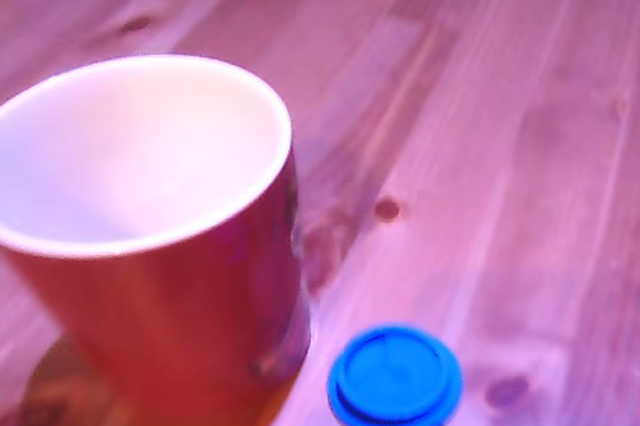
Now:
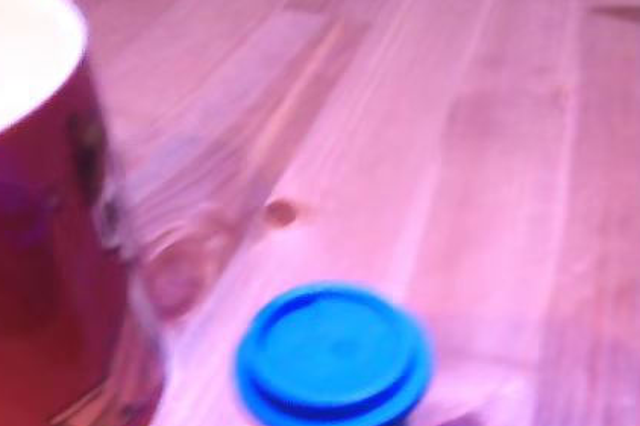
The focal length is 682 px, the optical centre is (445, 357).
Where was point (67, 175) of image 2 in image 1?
[281, 218]
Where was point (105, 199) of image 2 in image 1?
[295, 227]
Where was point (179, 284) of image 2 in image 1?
[315, 264]
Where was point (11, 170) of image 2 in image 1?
[257, 221]
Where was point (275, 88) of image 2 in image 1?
[381, 96]
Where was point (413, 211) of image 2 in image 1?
[487, 211]
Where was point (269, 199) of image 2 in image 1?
[378, 196]
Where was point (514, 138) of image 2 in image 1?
[573, 148]
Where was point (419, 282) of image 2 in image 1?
[489, 271]
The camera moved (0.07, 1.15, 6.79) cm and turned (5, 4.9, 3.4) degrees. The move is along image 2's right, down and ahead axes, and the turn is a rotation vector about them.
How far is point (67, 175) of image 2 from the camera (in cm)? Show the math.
Match in image 1: (281, 218)
Lens distortion: small
With the camera's turn undone = (281, 218) rotated by (-5, -4.9, -3.4) degrees = (214, 288)
Parallax in x = 214 - 67 = 147 px
Pixels from centre = 214 - 445 = -231 px
Depth = (focal length * move right - pixels from centre * move ahead) / parallax = (682 * 0.07 - (-231) * 6.79) / 147 = (47.74 - (-1568.49)) / 147 = 1616.23 / 147 = 11.0 cm
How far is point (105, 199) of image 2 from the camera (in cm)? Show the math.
Match in image 1: (295, 227)
Lens distortion: small
With the camera's turn undone = (295, 227) rotated by (-5, -4.9, -3.4) degrees = (229, 296)
Parallax in x = 229 - 105 = 124 px
Pixels from centre = 229 - 445 = -216 px
Depth = (focal length * move right - pixels from centre * move ahead) / parallax = (682 * 0.07 - (-216) * 6.79) / 124 = (47.74 - (-1466.64)) / 124 = 1514.38 / 124 = 12.2 cm
